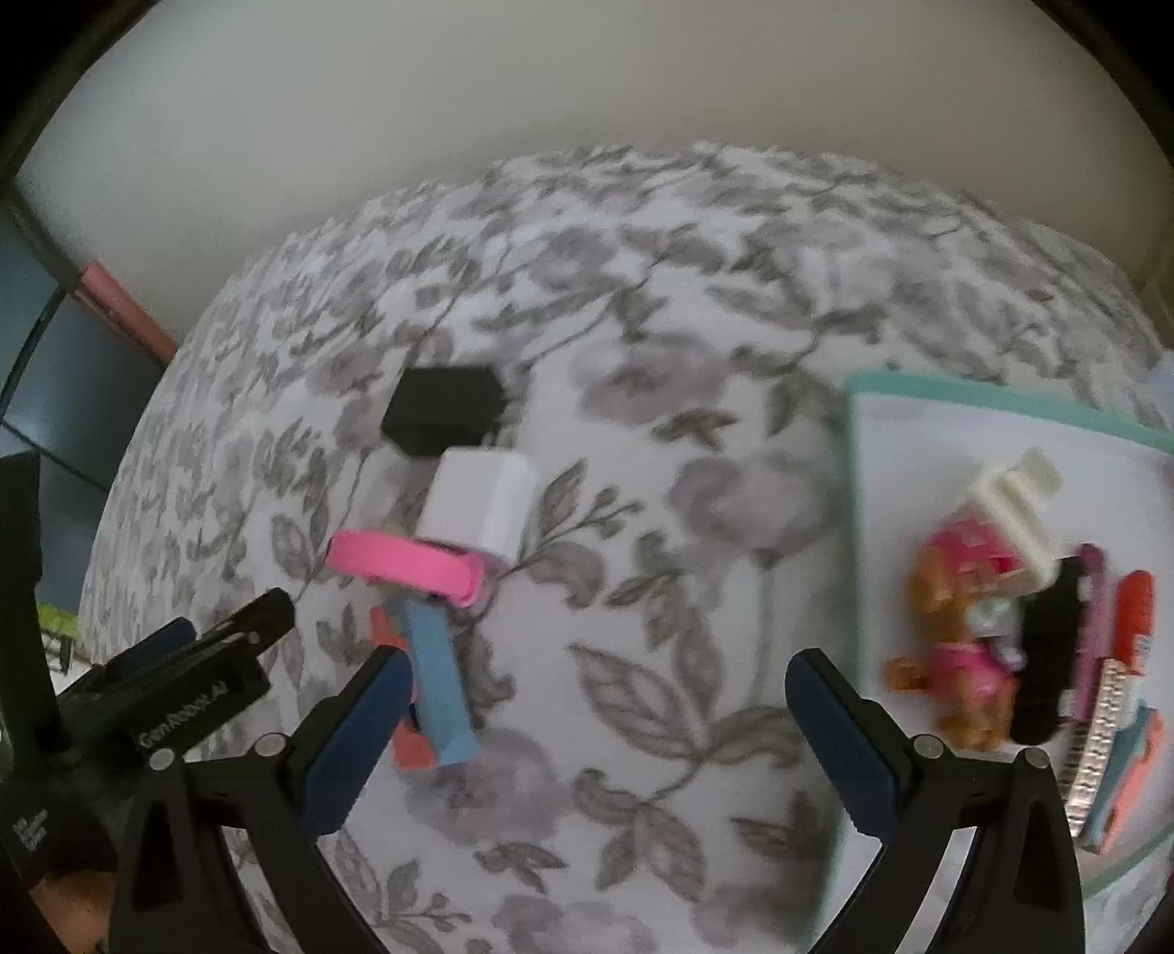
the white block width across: 4.4 cm
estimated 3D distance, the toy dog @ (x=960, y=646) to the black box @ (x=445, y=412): 22.6 cm
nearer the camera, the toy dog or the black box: the toy dog
